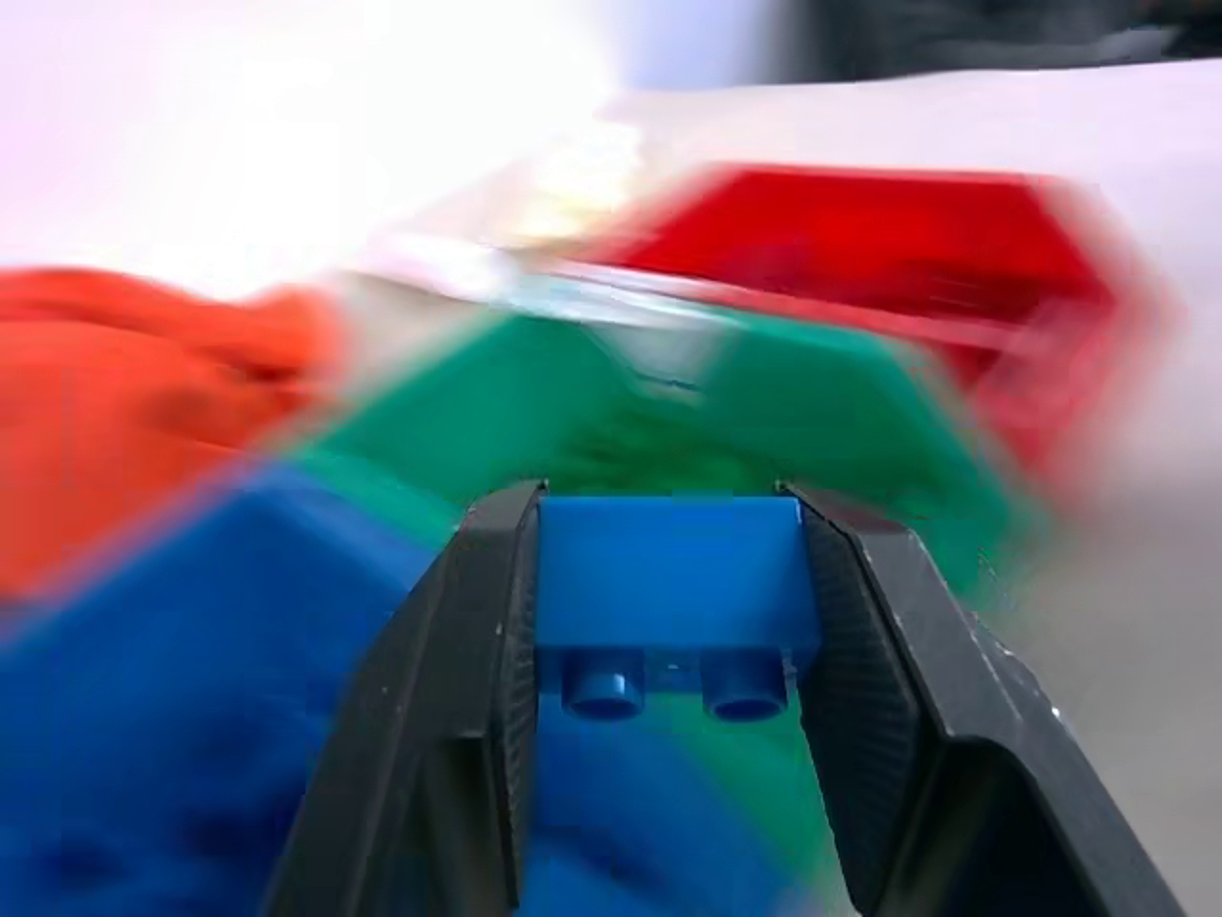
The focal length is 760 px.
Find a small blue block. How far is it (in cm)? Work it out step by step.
Pixel: (669, 593)
Edge pixels: (677, 499), (677, 692)
Size in pixels = 692 − 499 = 193 px
Real size ≈ 2.4 cm
Depth = focal length × real size ÷ size in pixels = 760 × 2.4 ÷ 193 = 9.5 cm
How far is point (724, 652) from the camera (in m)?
0.084
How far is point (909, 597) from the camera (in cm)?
6.9
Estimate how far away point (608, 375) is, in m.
0.300
